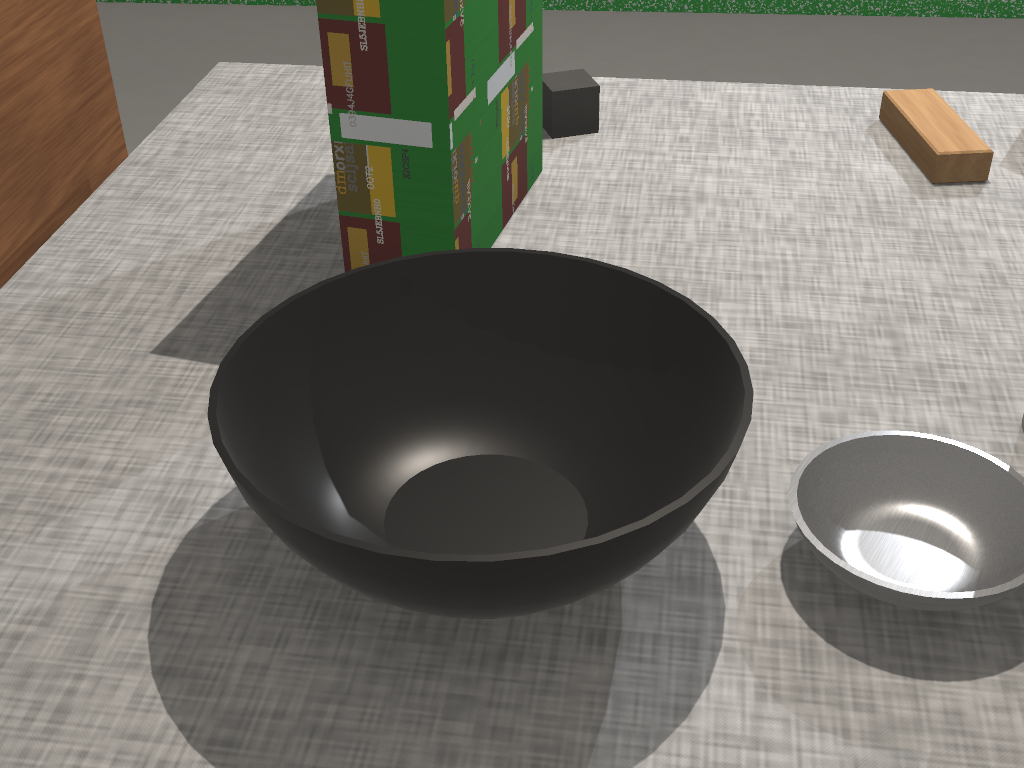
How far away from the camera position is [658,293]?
0.497 meters

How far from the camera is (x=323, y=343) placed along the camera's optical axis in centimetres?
50.5

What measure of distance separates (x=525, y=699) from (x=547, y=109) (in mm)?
471

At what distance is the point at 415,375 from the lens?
1.726ft

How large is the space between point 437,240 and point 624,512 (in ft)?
0.652

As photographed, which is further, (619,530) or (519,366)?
(519,366)

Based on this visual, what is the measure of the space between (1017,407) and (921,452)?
8.6cm

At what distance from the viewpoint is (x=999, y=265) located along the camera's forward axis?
65.0cm

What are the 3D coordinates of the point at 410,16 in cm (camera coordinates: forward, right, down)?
(55.2, -4.5, -16.4)

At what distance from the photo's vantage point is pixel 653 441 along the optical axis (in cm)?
49.1

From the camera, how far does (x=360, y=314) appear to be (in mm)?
515

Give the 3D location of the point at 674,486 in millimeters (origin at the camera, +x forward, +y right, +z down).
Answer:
(465, 61, 39)

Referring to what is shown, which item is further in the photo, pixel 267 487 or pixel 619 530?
pixel 267 487

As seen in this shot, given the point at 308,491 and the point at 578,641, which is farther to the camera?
the point at 308,491

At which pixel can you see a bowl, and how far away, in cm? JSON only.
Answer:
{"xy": [913, 518], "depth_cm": 48.0}

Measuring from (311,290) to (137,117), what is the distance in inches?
108.23

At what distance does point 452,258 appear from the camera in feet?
1.716

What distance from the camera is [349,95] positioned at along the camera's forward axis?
1.913ft
